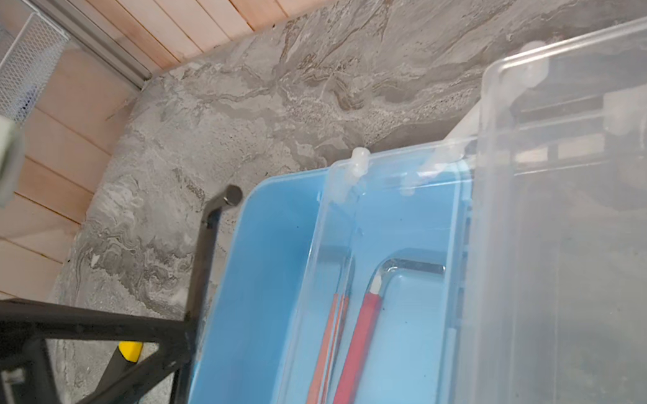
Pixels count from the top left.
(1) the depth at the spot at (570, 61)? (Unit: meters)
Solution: 0.131 meters.
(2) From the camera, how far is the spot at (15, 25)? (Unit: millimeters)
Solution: 605 millimeters.
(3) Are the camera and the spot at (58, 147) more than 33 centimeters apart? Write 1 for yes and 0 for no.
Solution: 1
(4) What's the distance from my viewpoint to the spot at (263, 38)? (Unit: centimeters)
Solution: 54.0 centimeters.
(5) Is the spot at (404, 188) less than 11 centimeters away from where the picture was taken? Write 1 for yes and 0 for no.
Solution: 0
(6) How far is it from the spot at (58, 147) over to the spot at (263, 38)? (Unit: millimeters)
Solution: 401 millimeters.
